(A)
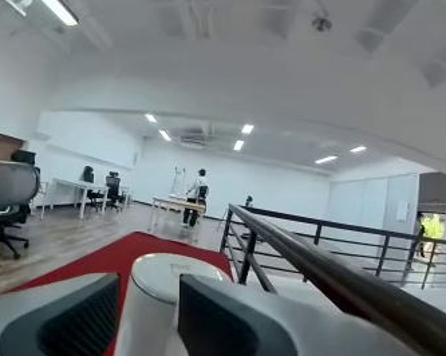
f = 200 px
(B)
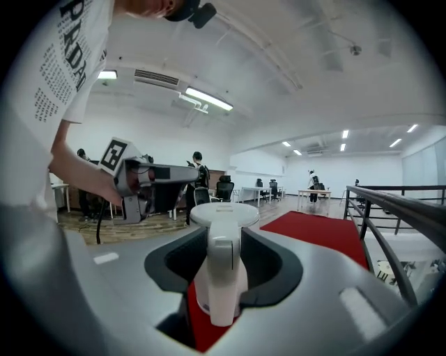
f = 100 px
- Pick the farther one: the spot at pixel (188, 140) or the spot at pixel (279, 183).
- the spot at pixel (279, 183)
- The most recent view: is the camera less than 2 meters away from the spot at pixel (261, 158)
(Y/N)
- N
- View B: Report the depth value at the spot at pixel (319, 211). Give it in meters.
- 2.84 meters
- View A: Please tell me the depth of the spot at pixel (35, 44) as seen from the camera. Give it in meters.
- 1.98 meters
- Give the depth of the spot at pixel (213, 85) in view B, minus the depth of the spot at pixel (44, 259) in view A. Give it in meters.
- 0.52 meters
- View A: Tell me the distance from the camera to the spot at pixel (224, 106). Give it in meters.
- 2.61 meters
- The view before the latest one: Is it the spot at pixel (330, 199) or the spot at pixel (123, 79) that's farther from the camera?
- the spot at pixel (330, 199)
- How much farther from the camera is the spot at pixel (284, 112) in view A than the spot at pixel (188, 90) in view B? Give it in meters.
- 1.06 meters
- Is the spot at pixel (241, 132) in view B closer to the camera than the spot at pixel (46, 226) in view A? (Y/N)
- N
